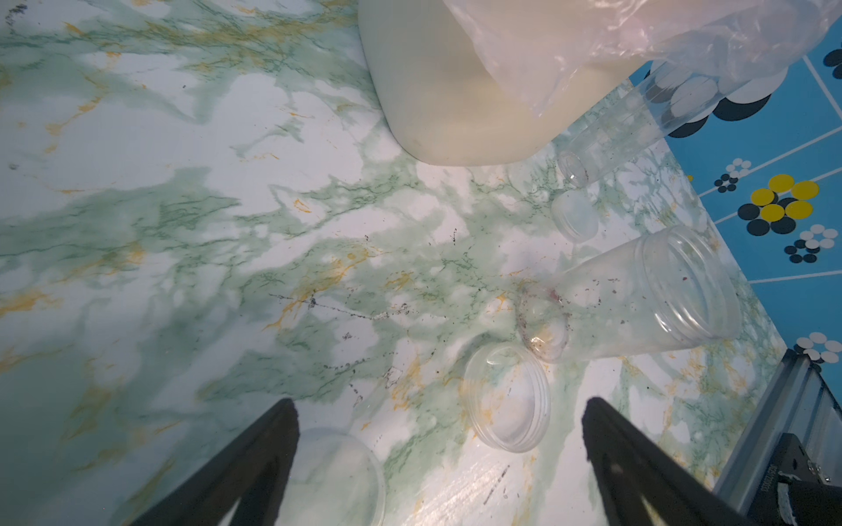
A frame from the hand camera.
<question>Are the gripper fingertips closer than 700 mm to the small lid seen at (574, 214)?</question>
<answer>yes</answer>
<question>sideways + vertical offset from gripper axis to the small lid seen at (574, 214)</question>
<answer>right: 152 mm; down: 27 mm</answer>
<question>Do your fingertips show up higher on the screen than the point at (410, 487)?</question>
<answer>yes</answer>
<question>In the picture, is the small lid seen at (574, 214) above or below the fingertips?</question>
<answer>above</answer>
